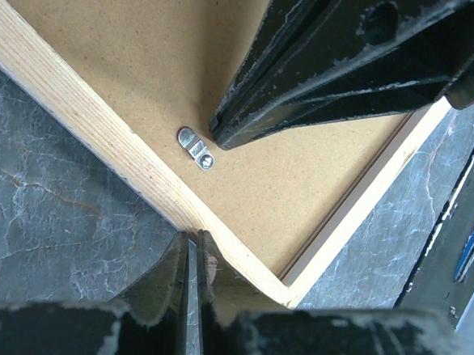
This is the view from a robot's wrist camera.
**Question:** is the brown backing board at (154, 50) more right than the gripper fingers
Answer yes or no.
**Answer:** No.

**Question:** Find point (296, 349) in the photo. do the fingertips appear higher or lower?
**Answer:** In the photo, the fingertips appear higher than point (296, 349).

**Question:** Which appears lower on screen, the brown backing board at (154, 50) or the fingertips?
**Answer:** In the frame, the fingertips appear lower than the brown backing board at (154, 50).

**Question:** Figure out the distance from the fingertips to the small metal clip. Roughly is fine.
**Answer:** 40 mm, roughly.

